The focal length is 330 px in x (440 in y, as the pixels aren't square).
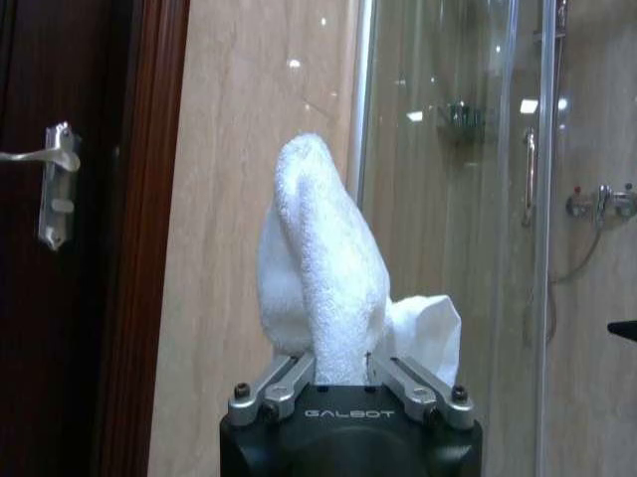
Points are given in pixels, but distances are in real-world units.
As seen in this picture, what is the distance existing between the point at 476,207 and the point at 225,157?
0.524m

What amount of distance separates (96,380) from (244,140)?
0.376 m

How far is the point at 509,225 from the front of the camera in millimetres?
659

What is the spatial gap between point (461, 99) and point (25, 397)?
891 millimetres

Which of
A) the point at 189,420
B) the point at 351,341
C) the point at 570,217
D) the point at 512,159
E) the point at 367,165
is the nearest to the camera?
the point at 351,341

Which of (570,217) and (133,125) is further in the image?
(570,217)

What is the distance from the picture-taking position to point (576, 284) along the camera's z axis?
1.163 m

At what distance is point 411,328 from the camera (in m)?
0.185

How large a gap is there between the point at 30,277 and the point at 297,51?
1.859 feet

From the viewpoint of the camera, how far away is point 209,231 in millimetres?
568

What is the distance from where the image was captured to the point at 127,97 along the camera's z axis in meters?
0.477

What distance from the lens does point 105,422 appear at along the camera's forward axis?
44.7 centimetres

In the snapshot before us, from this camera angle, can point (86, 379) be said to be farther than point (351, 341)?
Yes

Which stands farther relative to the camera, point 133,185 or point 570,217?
point 570,217

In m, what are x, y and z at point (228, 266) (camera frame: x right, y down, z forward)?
(-0.177, 0.033, 0.601)

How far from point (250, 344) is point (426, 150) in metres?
0.521

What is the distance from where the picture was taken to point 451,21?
0.764m

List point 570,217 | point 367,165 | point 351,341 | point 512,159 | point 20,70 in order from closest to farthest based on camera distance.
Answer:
point 351,341
point 20,70
point 512,159
point 367,165
point 570,217

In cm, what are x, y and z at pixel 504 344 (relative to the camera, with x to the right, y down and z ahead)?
(35.8, 15.1, 64.4)

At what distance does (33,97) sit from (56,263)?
180 mm

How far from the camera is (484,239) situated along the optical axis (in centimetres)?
68.6

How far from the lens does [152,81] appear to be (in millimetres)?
474

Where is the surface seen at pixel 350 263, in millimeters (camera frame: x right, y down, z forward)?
(14, 8, 169)
